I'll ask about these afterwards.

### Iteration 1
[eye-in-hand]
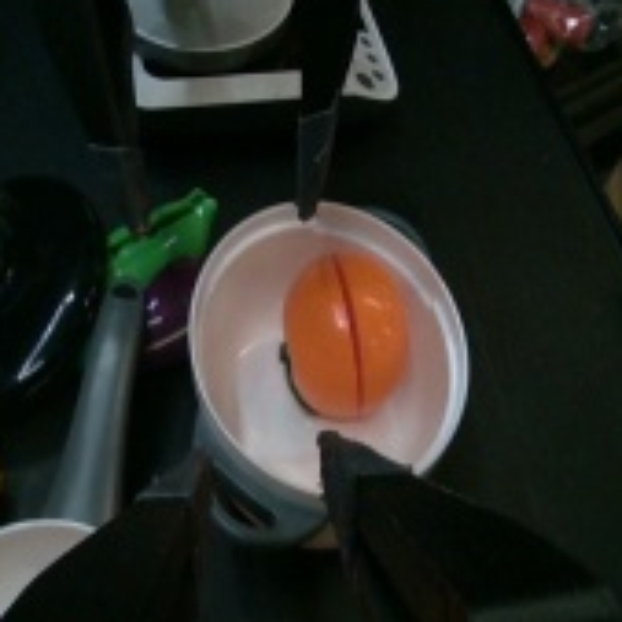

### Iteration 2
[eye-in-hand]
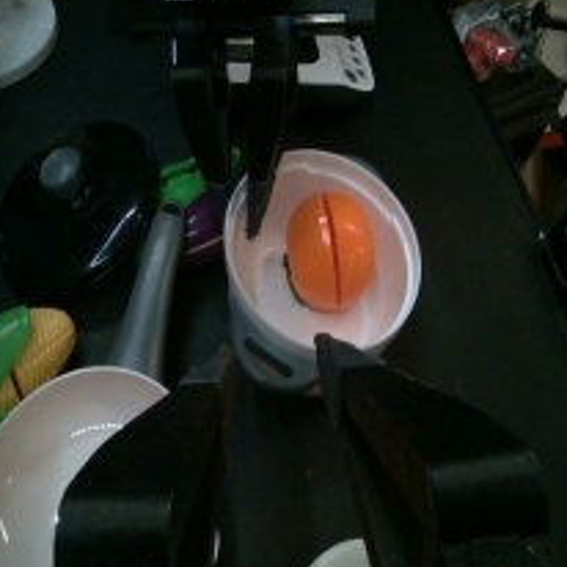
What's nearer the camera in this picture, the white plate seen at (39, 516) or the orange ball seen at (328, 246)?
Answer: The white plate
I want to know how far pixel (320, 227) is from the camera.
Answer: 28.0 cm
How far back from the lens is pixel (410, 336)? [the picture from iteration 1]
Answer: 28.7 cm
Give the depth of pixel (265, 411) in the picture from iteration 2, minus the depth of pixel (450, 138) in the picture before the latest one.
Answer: -15.2 cm
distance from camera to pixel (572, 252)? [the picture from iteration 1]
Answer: 39.3 cm
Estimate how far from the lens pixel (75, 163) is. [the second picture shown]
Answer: 27.9 cm
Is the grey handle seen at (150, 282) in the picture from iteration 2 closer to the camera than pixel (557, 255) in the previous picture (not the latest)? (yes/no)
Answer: Yes
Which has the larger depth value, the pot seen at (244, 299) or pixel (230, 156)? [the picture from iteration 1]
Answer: Pixel (230, 156)
